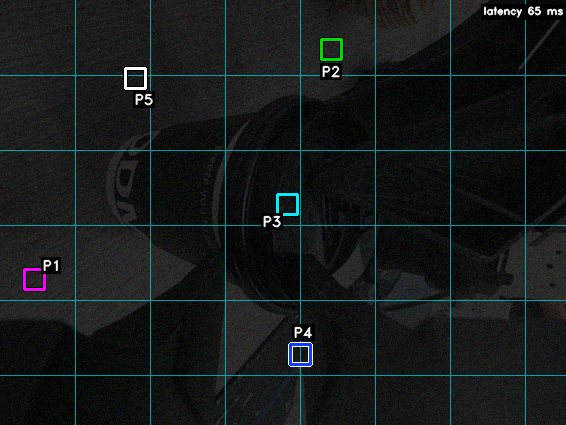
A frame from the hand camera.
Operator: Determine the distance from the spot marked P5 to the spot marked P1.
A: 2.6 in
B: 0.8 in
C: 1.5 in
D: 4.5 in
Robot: D
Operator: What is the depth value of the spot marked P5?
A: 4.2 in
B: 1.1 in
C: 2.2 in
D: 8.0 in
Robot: D
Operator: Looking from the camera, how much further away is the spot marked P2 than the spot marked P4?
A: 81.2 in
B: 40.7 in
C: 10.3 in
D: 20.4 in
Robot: C
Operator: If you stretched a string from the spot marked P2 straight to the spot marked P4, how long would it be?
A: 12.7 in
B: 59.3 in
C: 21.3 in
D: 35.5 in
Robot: A
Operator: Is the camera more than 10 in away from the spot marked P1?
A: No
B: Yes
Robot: A
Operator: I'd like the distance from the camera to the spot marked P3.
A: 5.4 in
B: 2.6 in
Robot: A
